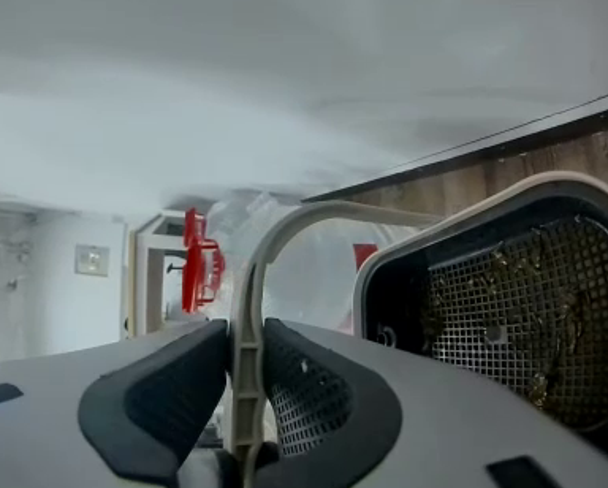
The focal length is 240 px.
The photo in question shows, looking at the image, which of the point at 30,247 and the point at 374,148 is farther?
the point at 30,247

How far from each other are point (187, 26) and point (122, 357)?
9.05 inches

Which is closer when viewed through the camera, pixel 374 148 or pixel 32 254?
pixel 374 148

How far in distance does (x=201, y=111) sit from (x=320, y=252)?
29.1 cm

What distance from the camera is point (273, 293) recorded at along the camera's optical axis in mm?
382

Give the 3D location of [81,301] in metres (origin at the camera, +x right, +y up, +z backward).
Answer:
(-2.850, -0.920, -2.326)

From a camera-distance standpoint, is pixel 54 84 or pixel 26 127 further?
pixel 26 127

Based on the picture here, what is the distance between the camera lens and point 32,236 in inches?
73.59

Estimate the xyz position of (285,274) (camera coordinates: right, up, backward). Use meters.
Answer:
(-0.028, -0.050, -0.389)

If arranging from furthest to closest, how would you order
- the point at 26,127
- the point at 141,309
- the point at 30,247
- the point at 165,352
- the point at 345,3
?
1. the point at 30,247
2. the point at 141,309
3. the point at 26,127
4. the point at 345,3
5. the point at 165,352

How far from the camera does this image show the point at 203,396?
9.1 centimetres

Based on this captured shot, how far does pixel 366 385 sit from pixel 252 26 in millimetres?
233

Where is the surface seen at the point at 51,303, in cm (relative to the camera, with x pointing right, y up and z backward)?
(-328.8, -100.2, -212.9)

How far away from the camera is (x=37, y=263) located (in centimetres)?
196.9

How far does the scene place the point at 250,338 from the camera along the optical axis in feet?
0.347

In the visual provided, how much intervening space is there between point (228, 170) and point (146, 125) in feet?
0.879

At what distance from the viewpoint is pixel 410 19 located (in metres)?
0.138

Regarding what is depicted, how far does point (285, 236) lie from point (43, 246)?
3786 millimetres

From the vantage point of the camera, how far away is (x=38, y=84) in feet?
0.459

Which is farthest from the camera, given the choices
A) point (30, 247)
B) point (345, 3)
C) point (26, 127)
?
point (30, 247)

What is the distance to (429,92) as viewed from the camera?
9.28 inches

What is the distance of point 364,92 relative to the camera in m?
0.245

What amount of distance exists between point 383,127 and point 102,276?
3.444 meters
